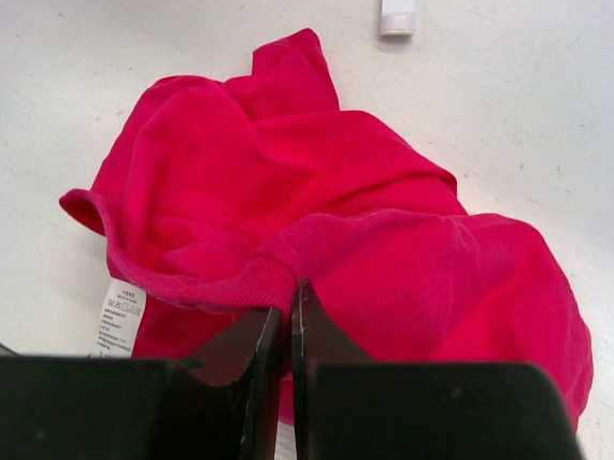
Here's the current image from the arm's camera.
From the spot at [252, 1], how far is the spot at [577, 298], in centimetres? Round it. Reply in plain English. The 3D distance between the spot at [252, 1] and the spot at [577, 298] comes to 38 centimetres.
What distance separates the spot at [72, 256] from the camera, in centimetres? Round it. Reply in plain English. The spot at [72, 256] is at a depth of 33 centimetres.
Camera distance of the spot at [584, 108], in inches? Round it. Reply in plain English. The spot at [584, 108] sits 14 inches from the camera.
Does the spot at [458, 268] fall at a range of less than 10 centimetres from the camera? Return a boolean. False
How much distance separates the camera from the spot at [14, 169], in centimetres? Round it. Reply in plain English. The camera is separated from the spot at [14, 169] by 35 centimetres.
